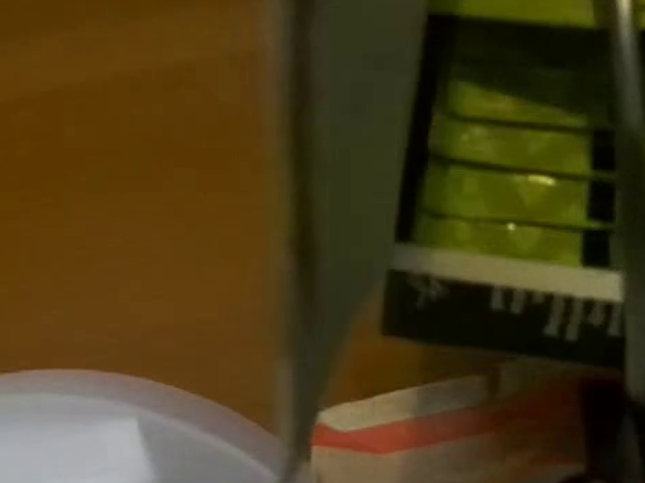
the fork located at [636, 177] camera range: 16 centimeters.
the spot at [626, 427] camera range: 14 centimeters.
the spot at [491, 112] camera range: 17 centimeters.
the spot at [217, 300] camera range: 26 centimeters.
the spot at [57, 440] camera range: 25 centimeters.
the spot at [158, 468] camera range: 25 centimeters.
